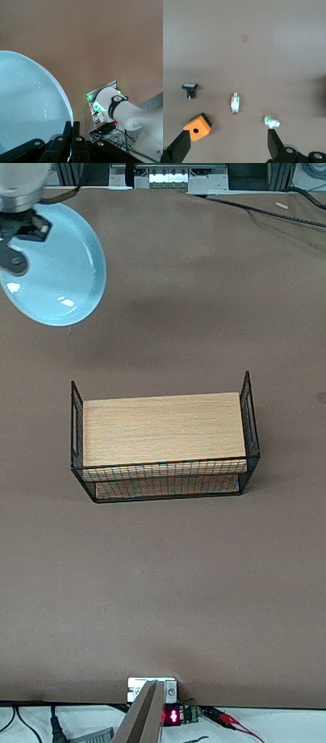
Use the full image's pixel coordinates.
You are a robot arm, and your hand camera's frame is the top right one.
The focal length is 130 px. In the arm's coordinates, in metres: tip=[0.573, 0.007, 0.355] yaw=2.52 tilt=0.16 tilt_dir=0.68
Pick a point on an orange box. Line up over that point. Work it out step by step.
Orange box: at (197, 127)
Going straight down, the gripper lands at: (239, 76)
Offset right in the picture ≈ -0.160 m
Offset up in the picture ≈ -0.184 m
Picture right, in the arm's axes = (cos(yaw), sin(yaw)) = (cos(2.52), sin(2.52)) = (-0.813, 0.582)
Picture up, in the arm's axes = (-sin(yaw), cos(yaw)) = (-0.582, -0.813)
Move = offset right * picture right + offset up * picture up = -0.160 * (-0.813, 0.582) + (-0.184) * (-0.582, -0.813) = (0.237, 0.056) m
New position = tip + move = (0.573, 0.007) + (0.237, 0.056) = (0.810, 0.063) m
Distance to move = sqrt(0.237^2 + 0.056^2) = 0.244 m
Already lined up (within 0.02 m)? 0.244 >= 0.02, so no
